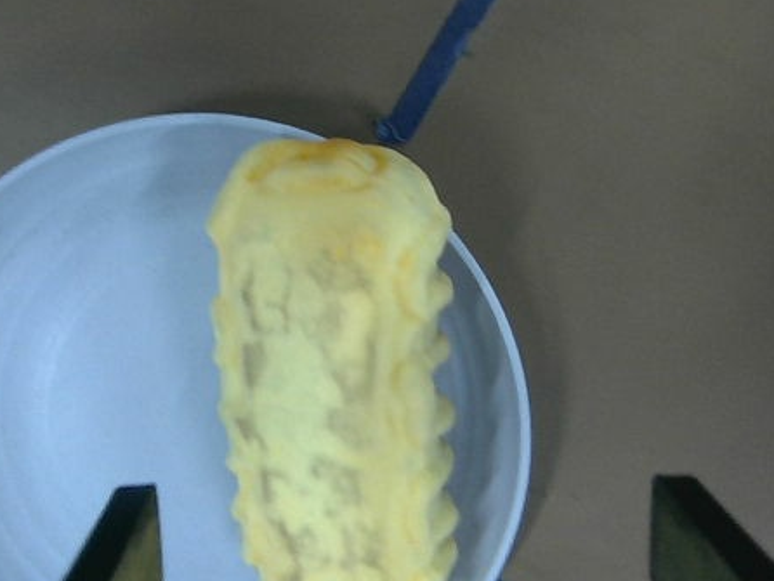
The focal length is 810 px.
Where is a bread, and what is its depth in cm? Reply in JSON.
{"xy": [330, 231], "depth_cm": 20.2}
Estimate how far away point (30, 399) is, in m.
0.267
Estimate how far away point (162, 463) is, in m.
0.268
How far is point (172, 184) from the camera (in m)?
0.257
